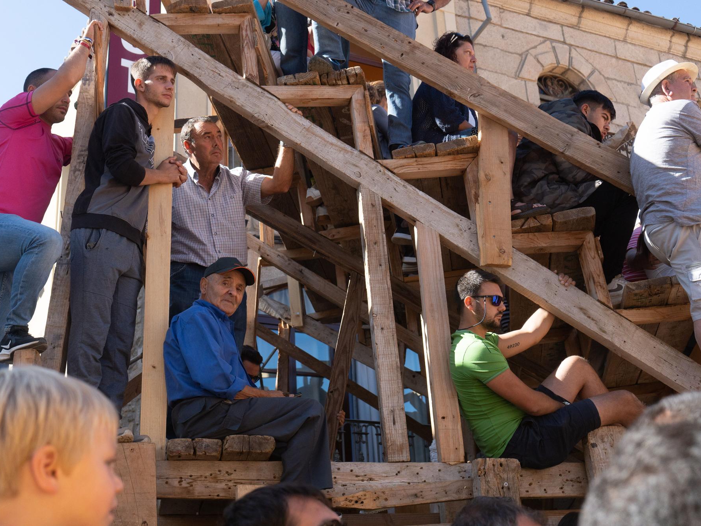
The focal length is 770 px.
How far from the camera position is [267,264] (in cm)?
722

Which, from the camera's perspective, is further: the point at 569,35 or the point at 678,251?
the point at 569,35

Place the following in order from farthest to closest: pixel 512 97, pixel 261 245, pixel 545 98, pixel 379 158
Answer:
1. pixel 545 98
2. pixel 261 245
3. pixel 379 158
4. pixel 512 97

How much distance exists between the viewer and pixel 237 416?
3.40m

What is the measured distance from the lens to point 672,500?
0.90m

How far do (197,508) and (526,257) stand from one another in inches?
90.9

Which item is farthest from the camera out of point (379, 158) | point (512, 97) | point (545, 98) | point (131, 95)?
point (545, 98)

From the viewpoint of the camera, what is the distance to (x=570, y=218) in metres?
4.34

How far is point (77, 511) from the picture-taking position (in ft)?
4.71

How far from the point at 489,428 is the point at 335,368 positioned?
2277 millimetres

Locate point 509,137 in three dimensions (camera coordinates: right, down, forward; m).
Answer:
(0.93, -0.73, 4.50)

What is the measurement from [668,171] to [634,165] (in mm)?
216

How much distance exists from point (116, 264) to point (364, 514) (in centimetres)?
183

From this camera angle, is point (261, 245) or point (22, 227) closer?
point (22, 227)

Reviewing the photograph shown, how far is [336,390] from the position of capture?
5.79 meters

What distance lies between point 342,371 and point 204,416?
2490 millimetres

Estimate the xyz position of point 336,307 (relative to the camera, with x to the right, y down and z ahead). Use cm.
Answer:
(-14, 46, 781)

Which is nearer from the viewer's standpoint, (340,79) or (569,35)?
(340,79)

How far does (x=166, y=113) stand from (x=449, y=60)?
1674mm

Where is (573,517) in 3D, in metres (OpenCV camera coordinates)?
(0.78, 0.88, 2.69)

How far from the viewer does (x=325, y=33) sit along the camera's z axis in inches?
220

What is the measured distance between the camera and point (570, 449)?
11.9 feet

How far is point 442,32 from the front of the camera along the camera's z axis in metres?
10.2
